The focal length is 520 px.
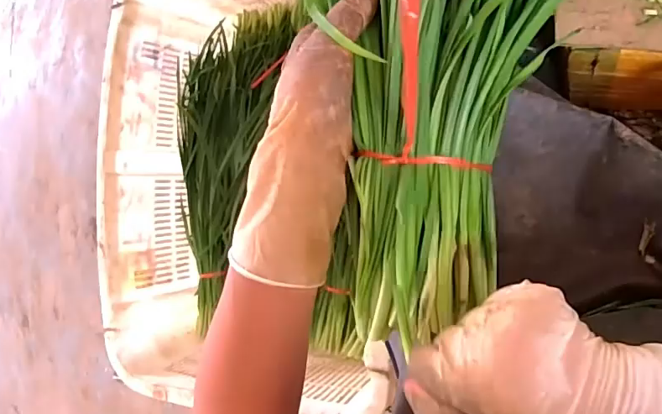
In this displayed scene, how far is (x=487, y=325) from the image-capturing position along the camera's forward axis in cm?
22.9

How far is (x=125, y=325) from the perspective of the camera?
739 millimetres

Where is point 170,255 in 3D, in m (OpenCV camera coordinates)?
(-0.277, 0.072, 0.855)

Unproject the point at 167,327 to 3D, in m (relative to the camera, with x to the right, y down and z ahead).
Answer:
(-0.275, 0.185, 0.805)

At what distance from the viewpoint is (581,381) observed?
212mm

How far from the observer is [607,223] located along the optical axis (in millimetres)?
399

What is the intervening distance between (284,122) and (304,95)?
0.019 metres

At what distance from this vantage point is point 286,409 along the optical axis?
35.6 cm

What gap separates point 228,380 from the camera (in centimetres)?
32.5

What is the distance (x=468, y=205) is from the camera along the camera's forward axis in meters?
0.297

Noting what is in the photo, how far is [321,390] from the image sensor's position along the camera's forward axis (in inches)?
25.13

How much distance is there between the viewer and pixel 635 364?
0.215 meters

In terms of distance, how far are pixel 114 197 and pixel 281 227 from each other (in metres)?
0.534

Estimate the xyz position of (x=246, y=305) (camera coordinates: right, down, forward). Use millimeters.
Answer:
(-56, 62, 327)
